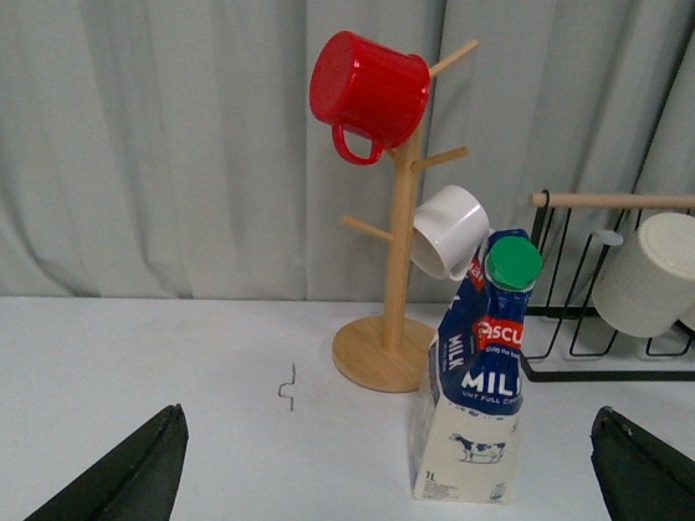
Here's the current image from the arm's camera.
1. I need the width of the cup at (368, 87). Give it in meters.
0.089
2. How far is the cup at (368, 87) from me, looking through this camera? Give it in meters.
0.353
